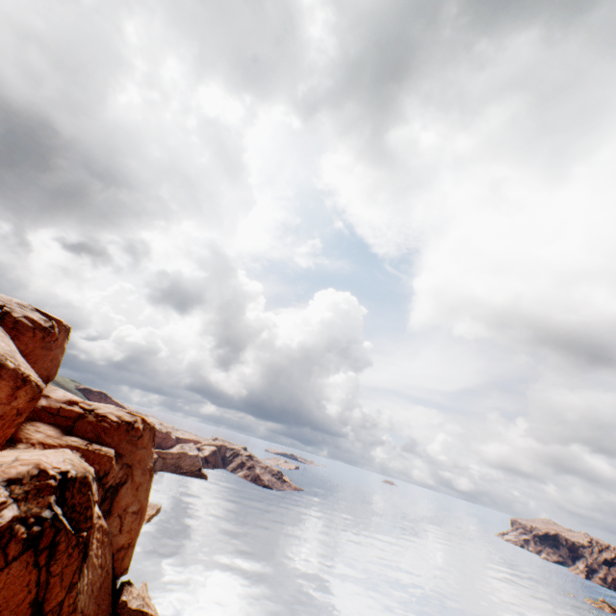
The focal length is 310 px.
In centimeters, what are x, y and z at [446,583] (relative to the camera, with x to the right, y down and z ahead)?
(3324, 6637, 7412)

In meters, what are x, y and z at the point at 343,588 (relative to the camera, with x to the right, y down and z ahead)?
(6.44, 51.41, 56.44)

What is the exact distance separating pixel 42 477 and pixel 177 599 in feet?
97.6

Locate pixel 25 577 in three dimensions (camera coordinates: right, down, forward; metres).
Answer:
(-18.80, 17.91, 20.50)

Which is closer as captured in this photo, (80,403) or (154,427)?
(80,403)

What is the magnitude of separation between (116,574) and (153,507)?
86.5 feet

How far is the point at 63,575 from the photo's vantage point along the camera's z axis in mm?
23141

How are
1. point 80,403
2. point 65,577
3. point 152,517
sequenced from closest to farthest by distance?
point 65,577, point 80,403, point 152,517

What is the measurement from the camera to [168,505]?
242 feet

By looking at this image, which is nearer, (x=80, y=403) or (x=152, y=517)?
(x=80, y=403)

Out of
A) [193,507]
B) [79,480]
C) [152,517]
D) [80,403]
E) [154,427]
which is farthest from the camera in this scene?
[193,507]

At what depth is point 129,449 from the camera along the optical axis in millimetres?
43625

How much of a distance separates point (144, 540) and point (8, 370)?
44907 millimetres

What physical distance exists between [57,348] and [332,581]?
2431 inches

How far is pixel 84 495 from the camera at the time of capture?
88.4 ft

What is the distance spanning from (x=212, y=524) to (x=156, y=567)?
25821 millimetres

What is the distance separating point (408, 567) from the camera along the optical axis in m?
78.1

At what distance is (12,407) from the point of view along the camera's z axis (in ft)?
83.9

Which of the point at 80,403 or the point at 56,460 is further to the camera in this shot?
the point at 80,403

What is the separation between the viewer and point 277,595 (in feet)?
157

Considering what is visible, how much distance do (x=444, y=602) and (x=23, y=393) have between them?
83.0 meters

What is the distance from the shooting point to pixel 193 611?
3866 centimetres

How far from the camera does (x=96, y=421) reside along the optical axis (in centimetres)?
4169
